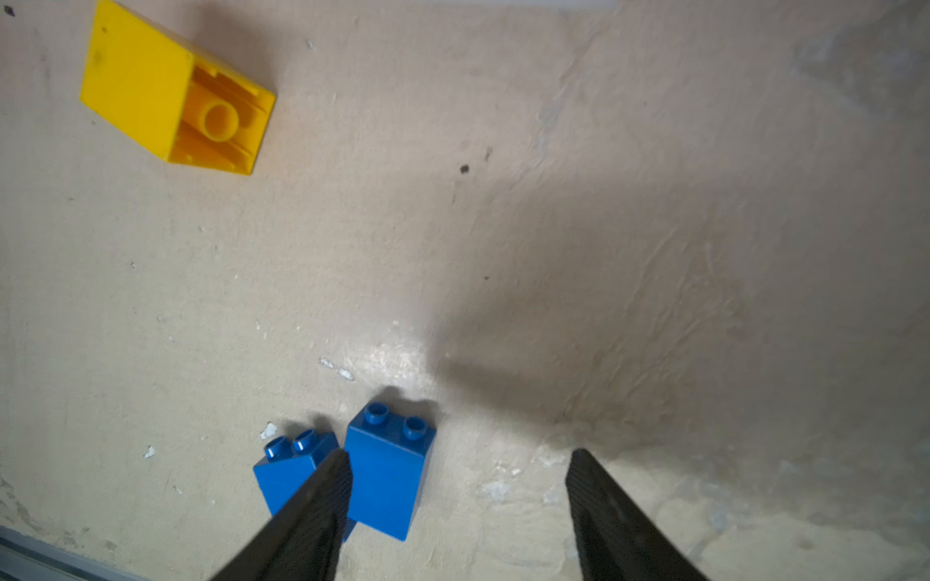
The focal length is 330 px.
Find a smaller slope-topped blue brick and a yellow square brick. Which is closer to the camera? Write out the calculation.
Smaller slope-topped blue brick: at (284, 473), depth ≈ 13.6 cm
Yellow square brick: at (151, 85), depth ≈ 10.0 cm
Compare the depths: 10.0 < 13.6
Closer to the camera: yellow square brick
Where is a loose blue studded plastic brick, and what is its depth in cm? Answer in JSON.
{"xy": [391, 473], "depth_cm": 12.4}
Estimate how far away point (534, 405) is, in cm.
12.4
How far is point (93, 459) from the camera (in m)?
0.185
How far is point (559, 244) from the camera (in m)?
0.112
